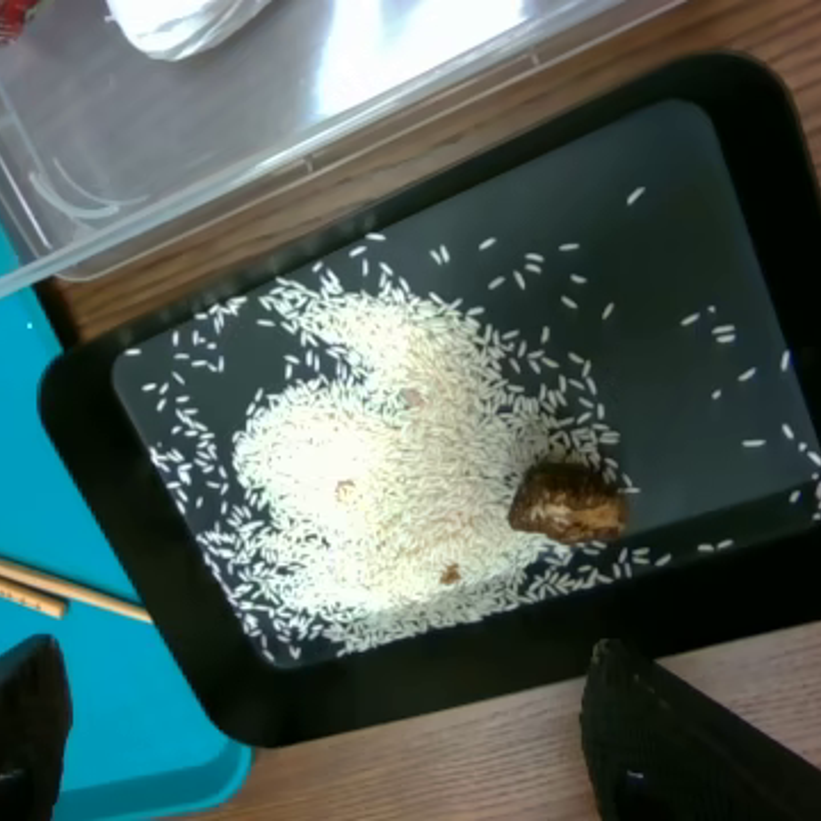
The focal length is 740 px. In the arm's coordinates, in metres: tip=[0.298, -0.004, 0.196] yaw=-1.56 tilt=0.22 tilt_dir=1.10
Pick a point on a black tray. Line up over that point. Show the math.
Black tray: pixel (689, 135)
Where the gripper would land: (428, 333)
Error right in the image ≈ 0.083 m
Error up in the image ≈ 0.071 m
Image right, in the arm's axes = (cos(yaw), sin(yaw)) = (cos(-1.56), sin(-1.56)) = (0.011, -1.000)
Image up, in the arm's axes = (-sin(yaw), cos(yaw)) = (1.000, 0.011)
Move = error right * image right + error up * image up = 0.083 * (0.011, -1.000) + 0.071 * (1.000, 0.011) = (0.072, -0.082) m
Goal = tip + move = (0.298, -0.004) + (0.072, -0.082) = (0.370, -0.086) m
Distance to move = sqrt(0.072^2 + (-0.082)^2) = 0.109 m
Lined up already (within 0.02 m)? 0.109 >= 0.02, so no
